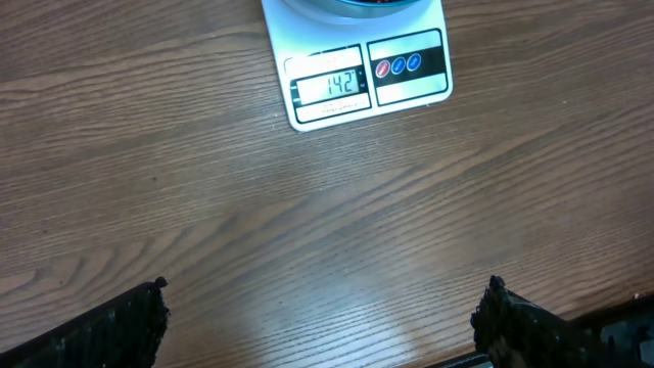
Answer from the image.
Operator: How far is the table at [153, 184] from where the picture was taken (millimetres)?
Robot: ~301 millimetres
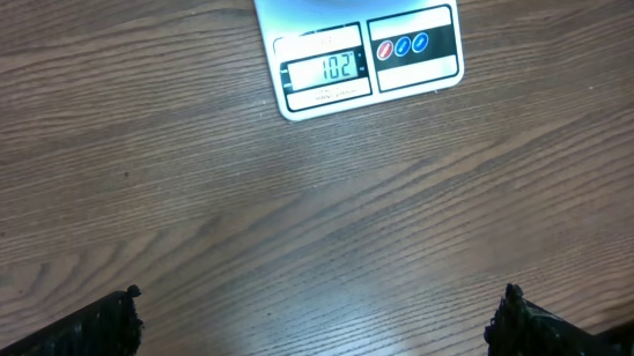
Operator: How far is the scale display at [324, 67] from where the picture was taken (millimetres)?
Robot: ~291 millimetres
